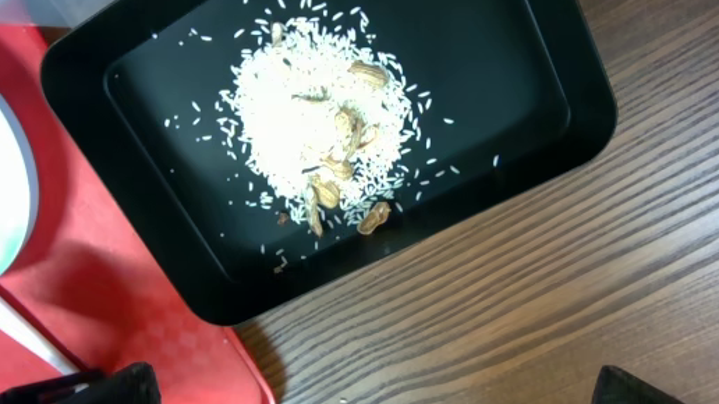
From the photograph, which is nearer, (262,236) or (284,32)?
(284,32)

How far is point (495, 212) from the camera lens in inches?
11.34

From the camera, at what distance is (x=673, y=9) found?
0.812 feet

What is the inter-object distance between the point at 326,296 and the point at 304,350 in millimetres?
49

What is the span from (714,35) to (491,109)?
0.129m

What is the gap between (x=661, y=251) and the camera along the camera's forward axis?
284 mm

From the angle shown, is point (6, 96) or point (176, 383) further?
point (176, 383)

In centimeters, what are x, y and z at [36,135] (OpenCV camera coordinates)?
(-21.1, -4.3, 30.3)

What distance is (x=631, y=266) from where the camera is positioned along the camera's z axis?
289 mm

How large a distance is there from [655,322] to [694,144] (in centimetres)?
12.2

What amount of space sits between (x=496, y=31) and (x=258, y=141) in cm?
15.6

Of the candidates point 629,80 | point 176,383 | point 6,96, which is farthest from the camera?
point 176,383

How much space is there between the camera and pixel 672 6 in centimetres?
24.7

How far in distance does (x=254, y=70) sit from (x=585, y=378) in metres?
0.308

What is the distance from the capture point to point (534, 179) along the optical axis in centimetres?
25.2

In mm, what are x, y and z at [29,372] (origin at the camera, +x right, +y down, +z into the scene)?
(-259, 135, 356)

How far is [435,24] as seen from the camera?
0.853ft

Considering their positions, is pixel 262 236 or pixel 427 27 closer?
pixel 427 27

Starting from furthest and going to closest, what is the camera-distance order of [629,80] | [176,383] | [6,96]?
[176,383] > [6,96] > [629,80]

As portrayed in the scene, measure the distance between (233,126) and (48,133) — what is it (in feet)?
0.412

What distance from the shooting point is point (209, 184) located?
0.299 meters

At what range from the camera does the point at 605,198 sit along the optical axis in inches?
10.98

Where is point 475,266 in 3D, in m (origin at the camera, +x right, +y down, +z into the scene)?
(0.078, 0.044, 0.299)
